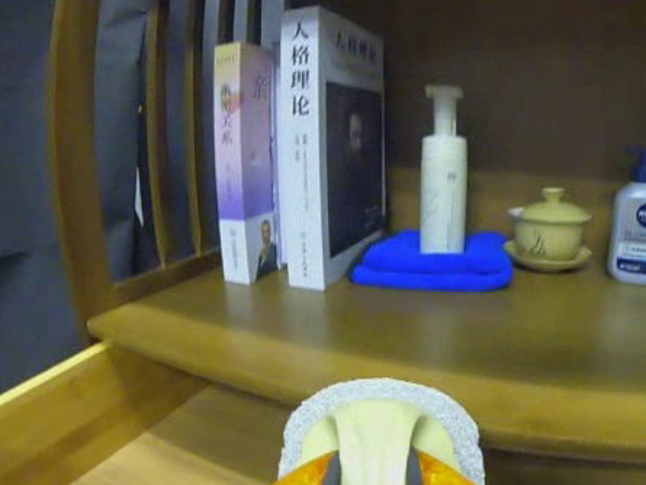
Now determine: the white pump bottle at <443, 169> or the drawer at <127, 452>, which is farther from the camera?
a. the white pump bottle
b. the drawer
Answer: a
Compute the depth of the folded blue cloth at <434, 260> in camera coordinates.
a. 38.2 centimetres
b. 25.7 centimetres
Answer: a
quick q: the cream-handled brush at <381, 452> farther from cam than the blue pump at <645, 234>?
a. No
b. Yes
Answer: a
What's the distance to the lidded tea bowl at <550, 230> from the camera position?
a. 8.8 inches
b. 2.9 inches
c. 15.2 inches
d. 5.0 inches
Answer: c
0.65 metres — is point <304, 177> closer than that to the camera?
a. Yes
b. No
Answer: a
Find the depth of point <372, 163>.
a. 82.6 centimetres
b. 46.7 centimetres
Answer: b
